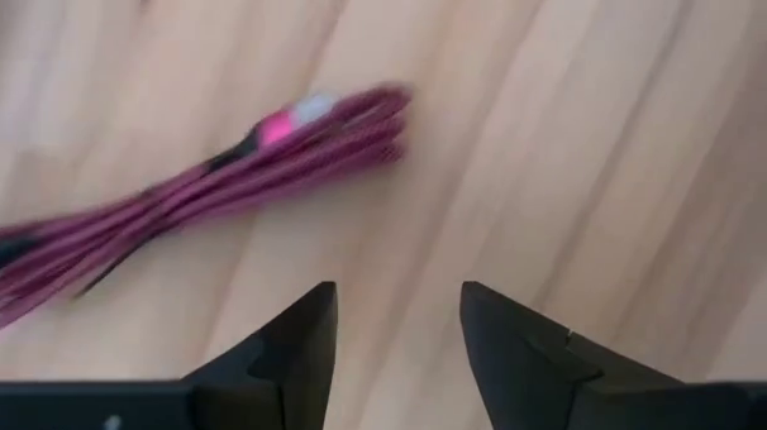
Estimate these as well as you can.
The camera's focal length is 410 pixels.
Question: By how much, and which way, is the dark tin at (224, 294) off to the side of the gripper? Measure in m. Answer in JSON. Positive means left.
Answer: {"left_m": null}

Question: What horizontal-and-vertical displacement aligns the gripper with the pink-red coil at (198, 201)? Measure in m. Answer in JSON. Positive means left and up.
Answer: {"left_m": 0.060, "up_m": 0.022}

